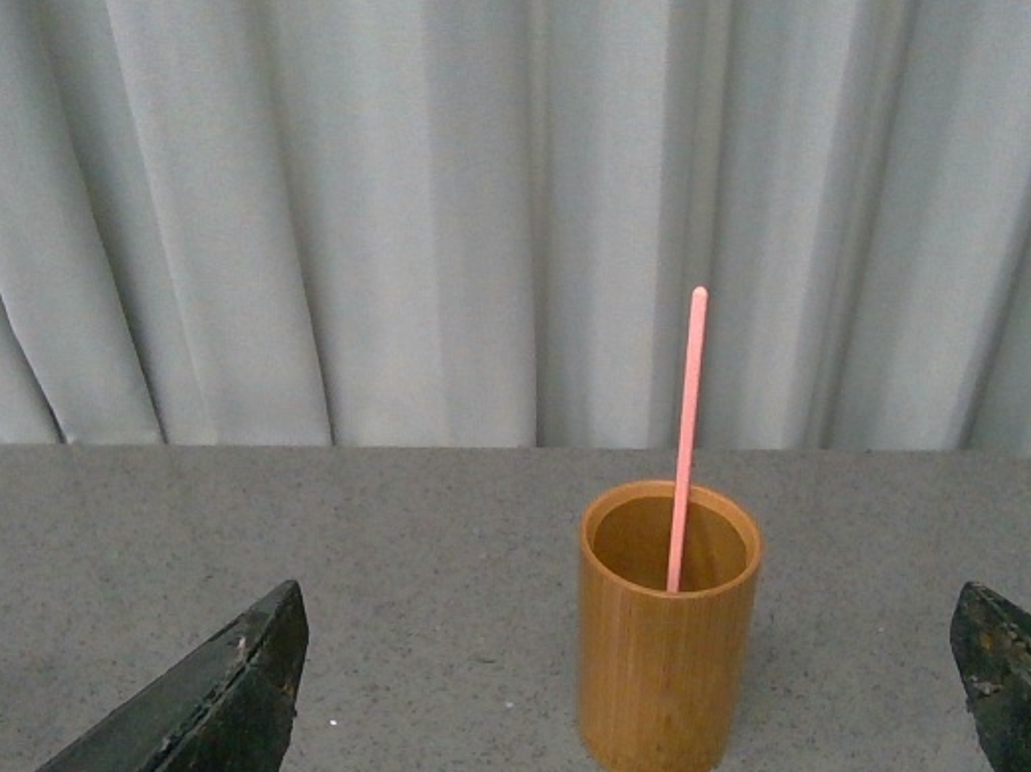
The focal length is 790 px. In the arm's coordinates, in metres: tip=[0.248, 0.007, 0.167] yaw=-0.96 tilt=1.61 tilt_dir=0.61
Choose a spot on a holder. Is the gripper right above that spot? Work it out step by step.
Holder: at (667, 638)
Going straight down, the gripper lands: below the picture
Offset right in the picture ≈ 0.037 m
Offset up in the picture ≈ 0.175 m
Picture right, in the arm's axes = (cos(yaw), sin(yaw)) = (cos(-0.96), sin(-0.96)) = (0.574, -0.819)
Picture up, in the arm's axes = (-sin(yaw), cos(yaw)) = (0.819, 0.574)
Move = offset right × picture right + offset up × picture up = 0.037 × (0.574, -0.819) + 0.175 × (0.819, 0.574) = (0.165, 0.070) m
New position = tip + move = (0.248, 0.007) + (0.165, 0.070) = (0.413, 0.077) m
Length of the move = √(0.165² + 0.070²) = 0.179 m
Lined up (within 0.02 m)? 0.179 ≥ 0.02, so no
